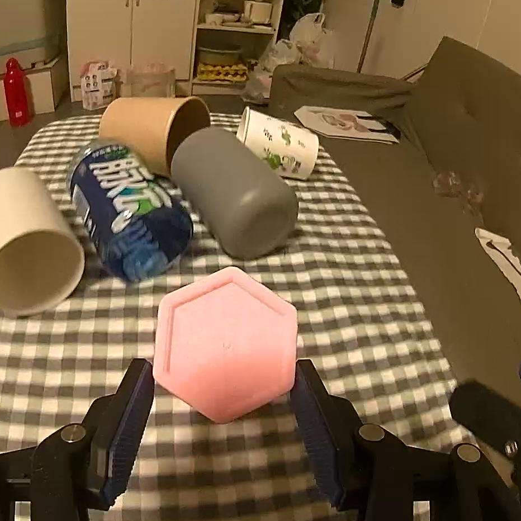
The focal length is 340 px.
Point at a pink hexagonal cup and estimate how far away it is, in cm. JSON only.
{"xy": [225, 345], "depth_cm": 10.9}
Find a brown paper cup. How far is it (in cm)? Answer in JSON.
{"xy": [152, 127], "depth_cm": 27.7}
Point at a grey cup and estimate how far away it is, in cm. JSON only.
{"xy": [236, 193], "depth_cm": 23.5}
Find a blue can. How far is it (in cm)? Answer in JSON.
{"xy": [129, 210], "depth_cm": 19.8}
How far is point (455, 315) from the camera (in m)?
0.538
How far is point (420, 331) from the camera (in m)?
0.242
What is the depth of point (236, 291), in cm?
11.4
